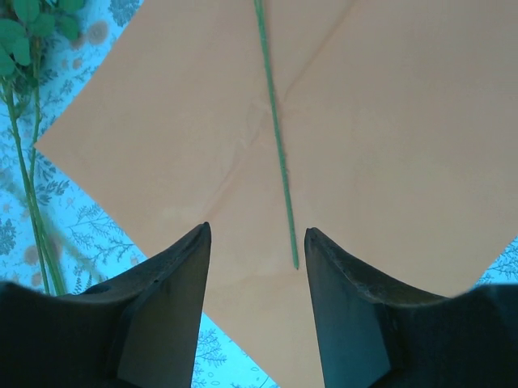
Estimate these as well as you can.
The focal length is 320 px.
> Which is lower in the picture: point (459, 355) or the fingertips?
point (459, 355)
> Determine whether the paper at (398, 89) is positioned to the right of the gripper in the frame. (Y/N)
Y
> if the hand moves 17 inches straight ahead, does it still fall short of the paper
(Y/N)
N
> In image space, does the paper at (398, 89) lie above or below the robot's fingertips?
above
